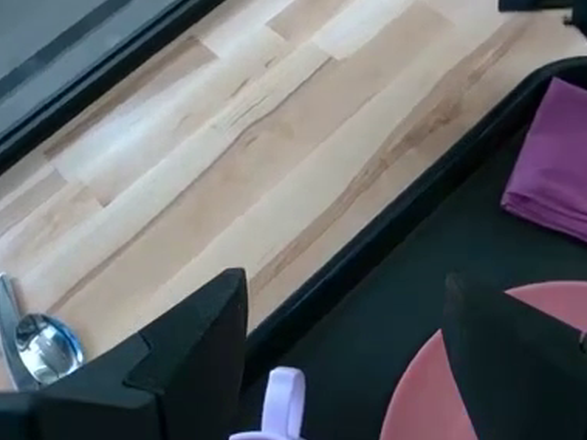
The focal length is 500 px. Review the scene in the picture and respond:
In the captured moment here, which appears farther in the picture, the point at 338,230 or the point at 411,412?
the point at 338,230

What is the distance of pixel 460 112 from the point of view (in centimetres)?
39.9

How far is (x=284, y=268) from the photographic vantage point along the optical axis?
14.59 inches

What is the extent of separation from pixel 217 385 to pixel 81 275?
1.128 feet

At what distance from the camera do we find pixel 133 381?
61 millimetres

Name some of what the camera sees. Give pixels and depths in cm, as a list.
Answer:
- lilac cup (282, 431): 25.3 cm
- spoon (28, 338): 34.0 cm

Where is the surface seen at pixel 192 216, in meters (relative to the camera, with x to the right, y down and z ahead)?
(-0.080, -0.003, 0.398)

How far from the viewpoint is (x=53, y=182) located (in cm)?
42.9

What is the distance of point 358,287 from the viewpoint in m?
0.355

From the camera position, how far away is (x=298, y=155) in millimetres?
405

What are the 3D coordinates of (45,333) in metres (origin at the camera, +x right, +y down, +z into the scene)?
(-0.167, 0.077, 0.341)

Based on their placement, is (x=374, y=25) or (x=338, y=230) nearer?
(x=338, y=230)

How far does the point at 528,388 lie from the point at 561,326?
0.012 m

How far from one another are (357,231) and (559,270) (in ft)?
0.463

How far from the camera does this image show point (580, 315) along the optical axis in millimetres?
315

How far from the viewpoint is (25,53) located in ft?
5.664

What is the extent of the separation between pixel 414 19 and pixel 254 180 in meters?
0.207

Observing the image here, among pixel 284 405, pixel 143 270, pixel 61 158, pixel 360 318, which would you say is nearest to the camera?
pixel 284 405
